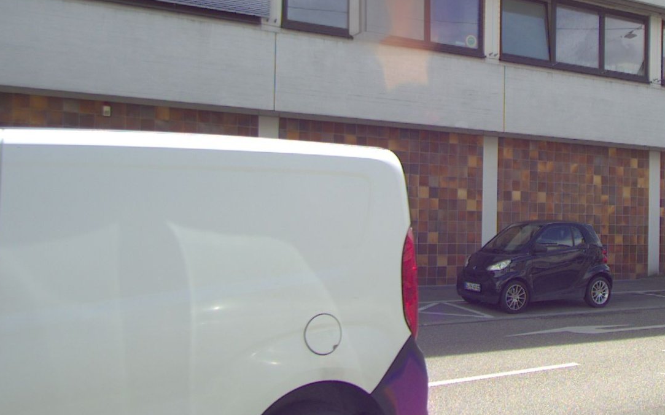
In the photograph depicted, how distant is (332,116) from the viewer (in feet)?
43.0

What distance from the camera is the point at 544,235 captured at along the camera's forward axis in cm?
1139

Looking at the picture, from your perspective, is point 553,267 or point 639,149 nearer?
point 553,267

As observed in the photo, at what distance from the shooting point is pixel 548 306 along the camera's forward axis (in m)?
10.1

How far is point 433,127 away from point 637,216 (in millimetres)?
6492

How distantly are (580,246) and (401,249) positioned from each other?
865cm

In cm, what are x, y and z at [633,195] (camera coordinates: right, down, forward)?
(818, -32, 1540)

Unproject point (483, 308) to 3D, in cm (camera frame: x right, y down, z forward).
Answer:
(256, 164, 993)

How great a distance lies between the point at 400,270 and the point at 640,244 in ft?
48.8

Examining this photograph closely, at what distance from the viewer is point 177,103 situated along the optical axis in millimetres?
12318

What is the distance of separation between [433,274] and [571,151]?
13.2 meters

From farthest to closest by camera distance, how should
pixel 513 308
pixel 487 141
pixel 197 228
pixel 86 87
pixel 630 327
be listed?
pixel 487 141 > pixel 86 87 > pixel 513 308 > pixel 630 327 > pixel 197 228

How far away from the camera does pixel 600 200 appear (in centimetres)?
1508

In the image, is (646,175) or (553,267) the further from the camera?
(646,175)

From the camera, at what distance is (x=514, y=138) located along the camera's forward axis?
14373 mm

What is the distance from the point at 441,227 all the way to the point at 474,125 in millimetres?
11070

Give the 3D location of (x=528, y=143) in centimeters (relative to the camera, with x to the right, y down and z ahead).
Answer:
(492, -156, 1457)

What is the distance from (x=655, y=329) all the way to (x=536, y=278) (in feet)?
8.28

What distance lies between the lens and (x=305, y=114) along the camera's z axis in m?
13.0

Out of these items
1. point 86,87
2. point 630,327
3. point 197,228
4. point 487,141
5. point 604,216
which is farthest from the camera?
point 604,216

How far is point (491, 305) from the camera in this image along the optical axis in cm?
1023

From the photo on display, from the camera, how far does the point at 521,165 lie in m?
14.4
